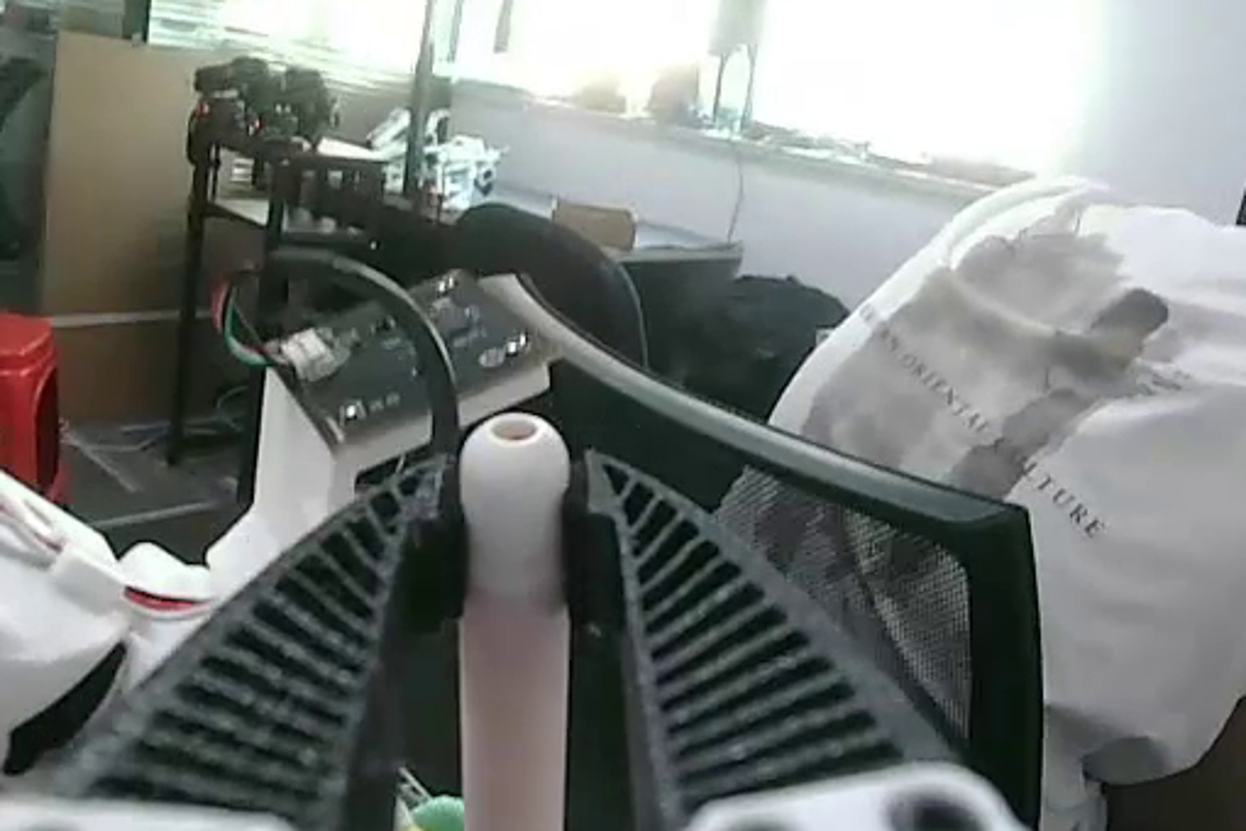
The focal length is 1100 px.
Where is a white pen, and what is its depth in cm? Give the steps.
Location: (509, 556)
Endpoints: (460, 653), (568, 653)
Apparent size = 568 - 460 = 108 px
Actual size ~ 1.3 cm
Depth = focal length * actual size / apparent size = 1100 * 1.3 / 108 = 13.2 cm
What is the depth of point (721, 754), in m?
0.083
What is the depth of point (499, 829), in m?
0.144
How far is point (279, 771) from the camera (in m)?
0.081
